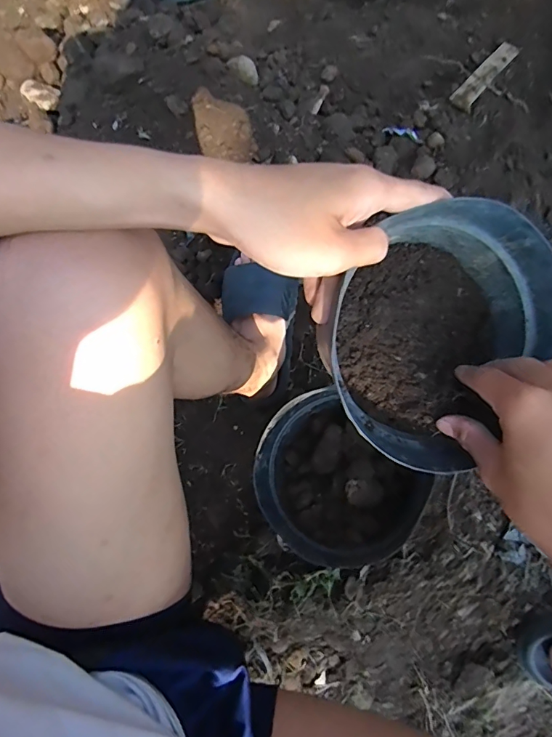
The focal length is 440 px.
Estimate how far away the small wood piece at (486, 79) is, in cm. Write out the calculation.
Opposite edges: (511, 43), (456, 107)
Actual size ≈ 15.9 cm
Size in pixels = √((511 − 456)² + (107 − 43)²) = 84 px
Distance = focal length × actual size ÷ size in pixels = 440 × 15.9 ÷ 84 = 83.3 cm
